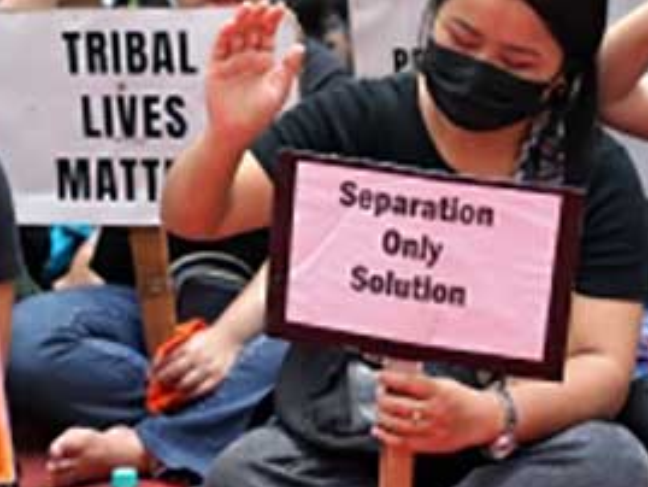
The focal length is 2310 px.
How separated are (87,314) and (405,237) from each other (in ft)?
5.28

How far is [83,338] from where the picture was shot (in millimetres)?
5229

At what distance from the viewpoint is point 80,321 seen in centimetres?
528

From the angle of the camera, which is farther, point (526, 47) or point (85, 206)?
point (85, 206)

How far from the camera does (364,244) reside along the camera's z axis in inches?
153

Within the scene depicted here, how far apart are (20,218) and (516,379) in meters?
1.62

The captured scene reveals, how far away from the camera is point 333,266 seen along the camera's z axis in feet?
12.8

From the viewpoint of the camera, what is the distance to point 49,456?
5136 millimetres

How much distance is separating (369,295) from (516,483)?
47 cm

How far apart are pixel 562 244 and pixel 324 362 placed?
0.69 metres

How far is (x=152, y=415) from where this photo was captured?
17.1 ft

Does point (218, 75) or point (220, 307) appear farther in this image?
point (220, 307)

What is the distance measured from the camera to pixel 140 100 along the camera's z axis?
5203mm

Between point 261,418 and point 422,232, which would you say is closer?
point 422,232

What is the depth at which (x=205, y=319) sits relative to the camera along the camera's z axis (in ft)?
17.5

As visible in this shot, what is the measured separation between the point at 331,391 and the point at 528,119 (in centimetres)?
62

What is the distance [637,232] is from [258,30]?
913 mm

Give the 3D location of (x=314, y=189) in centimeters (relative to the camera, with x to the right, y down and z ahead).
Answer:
(-2, -9, 390)

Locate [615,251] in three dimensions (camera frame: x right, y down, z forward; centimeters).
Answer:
(54, 2, 426)

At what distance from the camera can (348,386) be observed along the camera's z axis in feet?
13.9

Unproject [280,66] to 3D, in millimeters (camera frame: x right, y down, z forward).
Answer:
(-72, -295, 3830)
